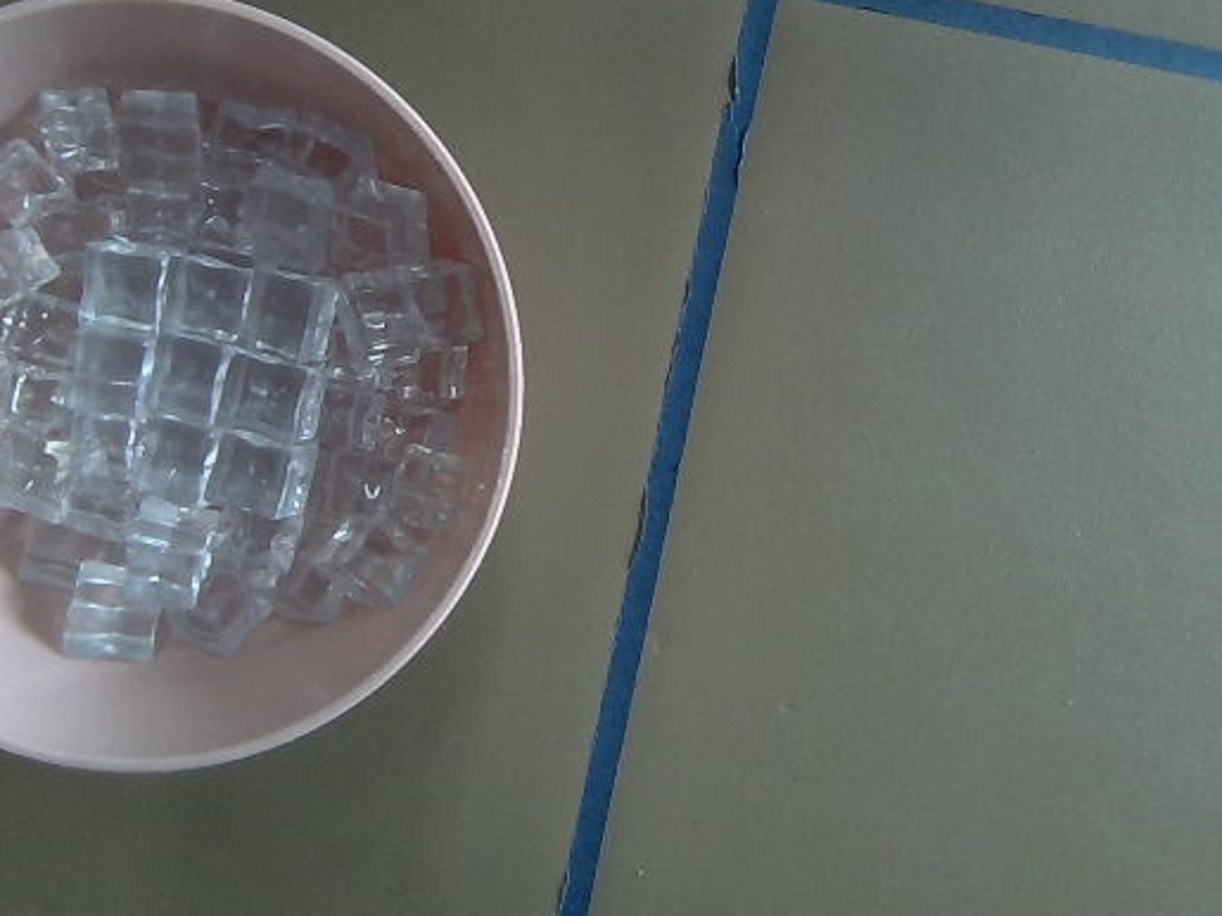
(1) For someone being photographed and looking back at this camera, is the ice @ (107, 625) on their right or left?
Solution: right
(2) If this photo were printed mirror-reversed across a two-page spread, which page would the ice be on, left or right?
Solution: right
